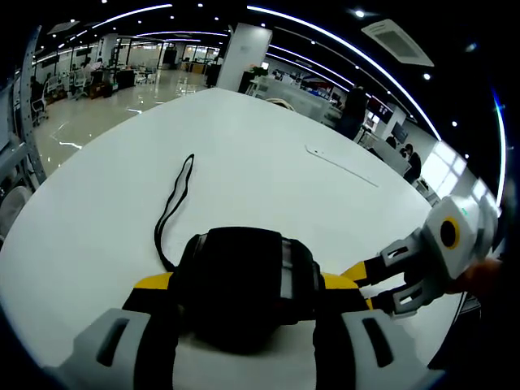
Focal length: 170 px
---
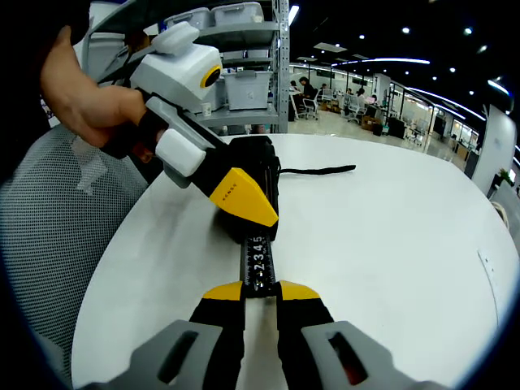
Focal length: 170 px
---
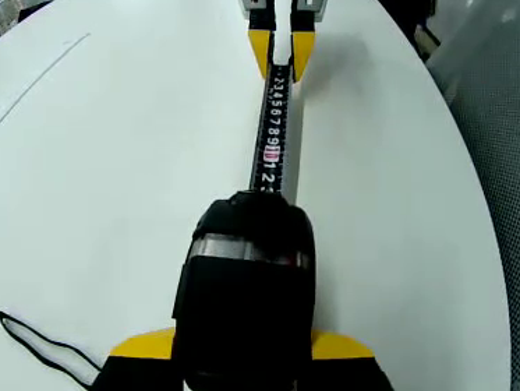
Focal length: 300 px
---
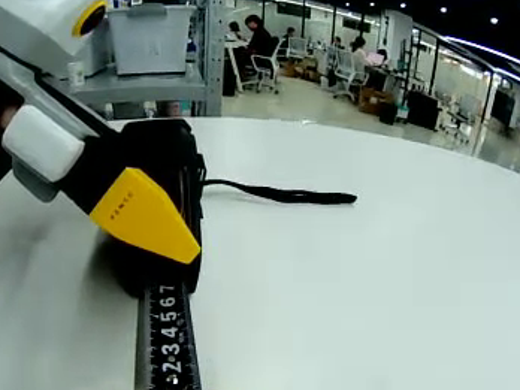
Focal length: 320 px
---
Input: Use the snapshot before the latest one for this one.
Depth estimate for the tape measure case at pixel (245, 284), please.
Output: ~3.4 inches
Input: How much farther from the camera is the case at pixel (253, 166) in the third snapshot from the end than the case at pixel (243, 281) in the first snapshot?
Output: 3.1 inches
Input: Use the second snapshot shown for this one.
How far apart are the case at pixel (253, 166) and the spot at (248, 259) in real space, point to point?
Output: ~3.2 inches
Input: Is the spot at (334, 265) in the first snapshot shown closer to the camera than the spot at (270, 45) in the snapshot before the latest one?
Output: Yes
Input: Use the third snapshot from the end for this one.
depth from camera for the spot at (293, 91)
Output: ~140.9 inches
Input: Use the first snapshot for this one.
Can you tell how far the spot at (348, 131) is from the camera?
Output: ~101.3 inches
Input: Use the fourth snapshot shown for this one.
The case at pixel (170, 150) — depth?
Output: ~6.9 inches
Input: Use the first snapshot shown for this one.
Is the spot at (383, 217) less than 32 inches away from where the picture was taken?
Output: Yes
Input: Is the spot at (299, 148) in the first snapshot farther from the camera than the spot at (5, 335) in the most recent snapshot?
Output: Yes
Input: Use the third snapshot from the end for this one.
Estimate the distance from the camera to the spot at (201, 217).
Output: ~7.5 inches
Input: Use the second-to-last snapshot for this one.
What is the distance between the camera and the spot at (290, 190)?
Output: ~8.5 inches
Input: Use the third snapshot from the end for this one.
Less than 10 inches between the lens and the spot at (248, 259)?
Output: Yes
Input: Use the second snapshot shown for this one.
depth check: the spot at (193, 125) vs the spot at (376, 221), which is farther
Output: The spot at (376, 221)
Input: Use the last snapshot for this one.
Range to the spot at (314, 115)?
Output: ~149.4 inches
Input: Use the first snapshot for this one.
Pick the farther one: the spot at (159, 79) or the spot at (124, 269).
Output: The spot at (159, 79)
